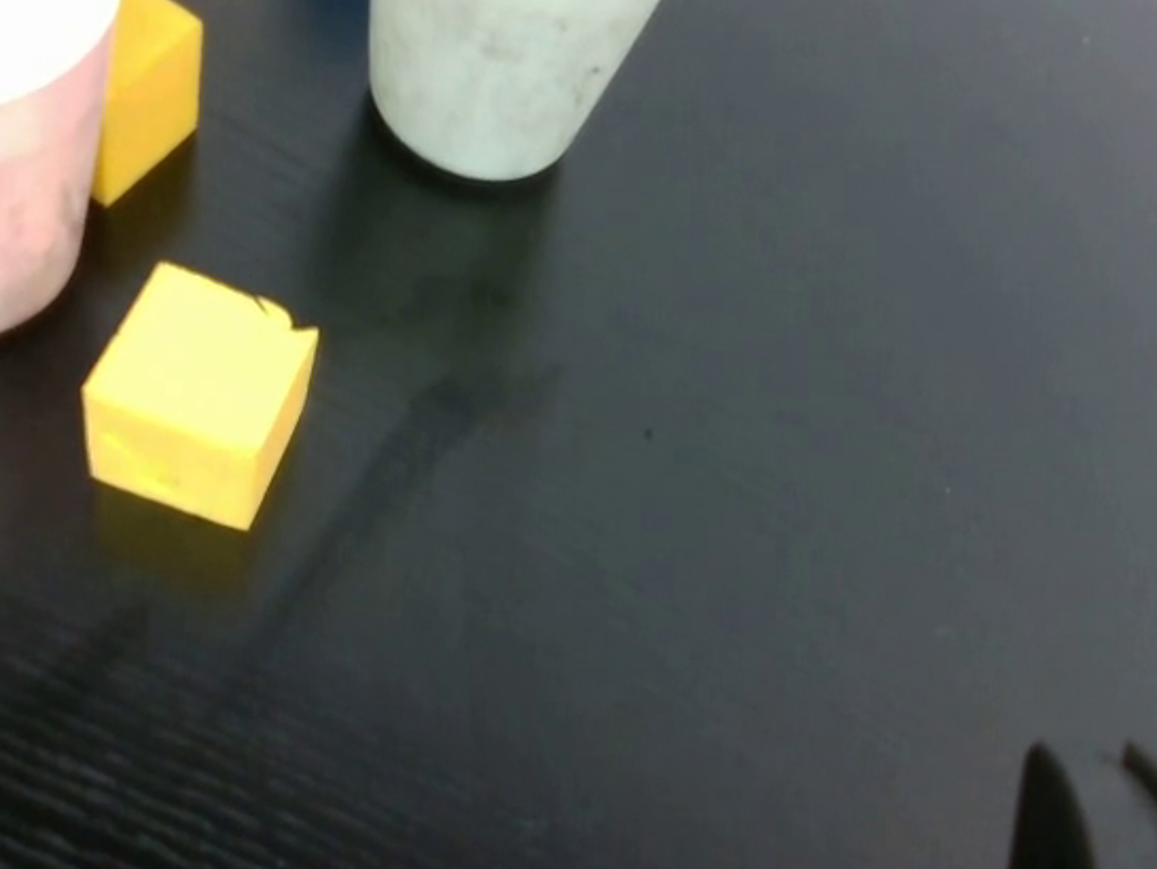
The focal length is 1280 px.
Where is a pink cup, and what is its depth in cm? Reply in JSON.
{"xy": [20, 24], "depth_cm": 30.6}
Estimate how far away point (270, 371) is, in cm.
27.9
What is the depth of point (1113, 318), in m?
0.44
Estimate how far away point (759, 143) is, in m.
0.42
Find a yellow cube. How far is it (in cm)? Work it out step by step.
Position in the image: (193, 395)
Opposite edges: (153, 499), (234, 292)
Apparent span = √((234 − 153)² + (499 − 292)²) = 222 px
Physical span ≈ 5.1 cm
Distance from the camera = focal length × physical span / apparent span = 1280 × 5.1 / 222 = 29.4 cm
